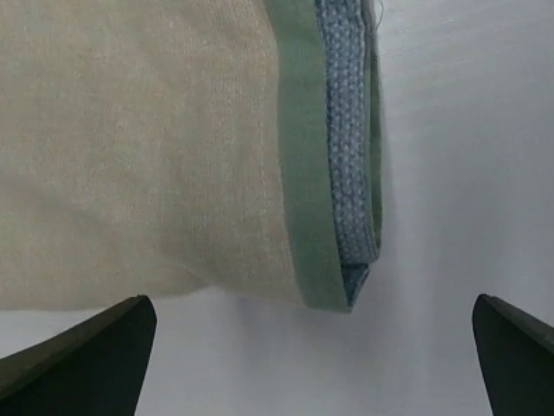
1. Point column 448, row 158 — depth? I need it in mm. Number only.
172
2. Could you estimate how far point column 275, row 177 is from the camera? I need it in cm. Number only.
17.0
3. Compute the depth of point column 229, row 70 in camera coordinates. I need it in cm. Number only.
18.1
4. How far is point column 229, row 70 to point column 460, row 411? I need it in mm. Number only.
151
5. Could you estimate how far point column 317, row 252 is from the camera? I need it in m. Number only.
0.168
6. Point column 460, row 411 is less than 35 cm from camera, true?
yes
